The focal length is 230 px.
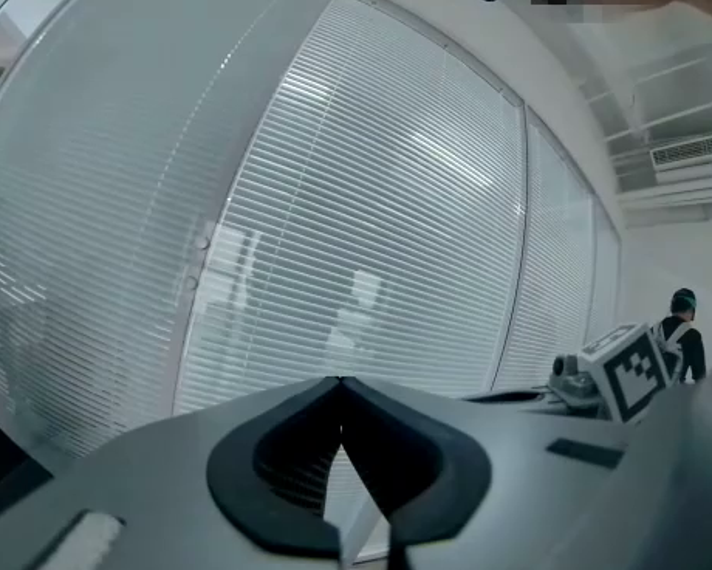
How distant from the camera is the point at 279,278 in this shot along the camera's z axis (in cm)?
54.5

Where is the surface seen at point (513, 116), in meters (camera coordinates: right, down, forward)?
(0.795, -0.801, 0.873)

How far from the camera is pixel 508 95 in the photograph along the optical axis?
85.6 centimetres

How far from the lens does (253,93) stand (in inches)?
18.64

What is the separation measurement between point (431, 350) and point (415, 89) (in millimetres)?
902

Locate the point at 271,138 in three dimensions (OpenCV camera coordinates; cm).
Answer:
(-21.3, -37.6, 50.7)

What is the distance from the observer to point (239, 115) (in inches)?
18.44

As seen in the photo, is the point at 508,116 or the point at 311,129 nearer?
the point at 311,129

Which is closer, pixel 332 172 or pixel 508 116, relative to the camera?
pixel 332 172

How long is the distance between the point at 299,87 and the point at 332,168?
0.888 ft

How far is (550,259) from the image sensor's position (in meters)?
0.980

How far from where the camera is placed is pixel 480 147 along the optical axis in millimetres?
777

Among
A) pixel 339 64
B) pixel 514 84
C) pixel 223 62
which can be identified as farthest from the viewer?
pixel 514 84

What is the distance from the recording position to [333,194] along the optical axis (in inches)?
22.87

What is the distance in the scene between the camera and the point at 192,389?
478 millimetres

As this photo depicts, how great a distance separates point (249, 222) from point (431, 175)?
1.864 ft

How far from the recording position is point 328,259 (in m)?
0.589

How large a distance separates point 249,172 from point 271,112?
18.8 cm

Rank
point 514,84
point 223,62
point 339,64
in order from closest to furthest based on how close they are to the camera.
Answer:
1. point 223,62
2. point 339,64
3. point 514,84

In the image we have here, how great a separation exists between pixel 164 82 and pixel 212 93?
152mm

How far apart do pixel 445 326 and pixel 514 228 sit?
0.527m

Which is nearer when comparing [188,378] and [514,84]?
[188,378]

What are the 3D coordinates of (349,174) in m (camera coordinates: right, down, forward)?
(-0.016, -0.302, 0.593)
